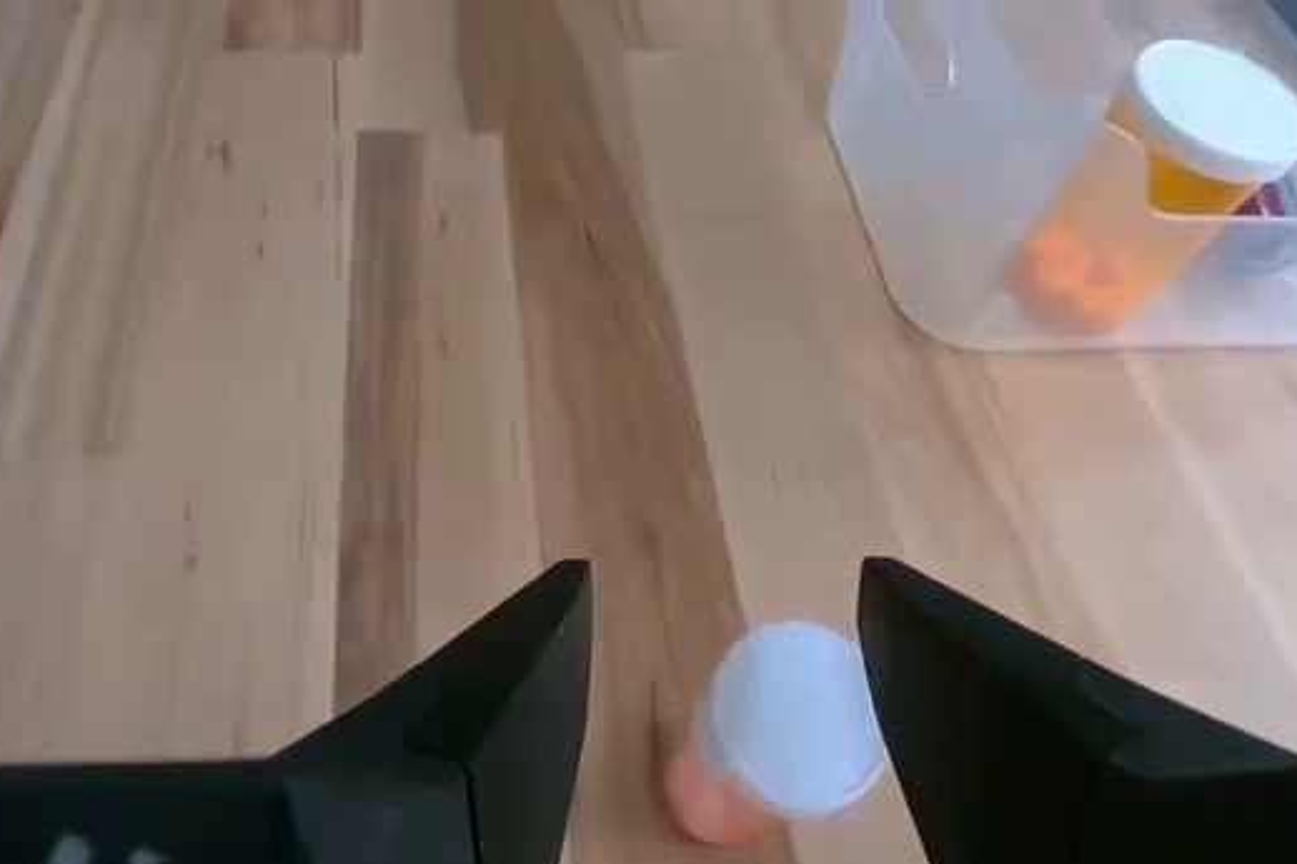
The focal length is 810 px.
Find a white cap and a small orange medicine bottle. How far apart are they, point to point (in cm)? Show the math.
White cap: at (789, 735), depth ≈ 10.9 cm
Small orange medicine bottle: at (1208, 136), depth ≈ 18.6 cm
Offset in the image plane ≈ 15.6 cm
Depth offset = 18.6 - 10.9 = 7.7 cm
Total distance = sqrt(offset in the image plane^2 + depth offset^2) = sqrt(15.6^2 + 7.7^2) = 17.4 cm
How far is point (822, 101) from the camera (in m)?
0.28
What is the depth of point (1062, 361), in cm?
23.5
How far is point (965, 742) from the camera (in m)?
0.08
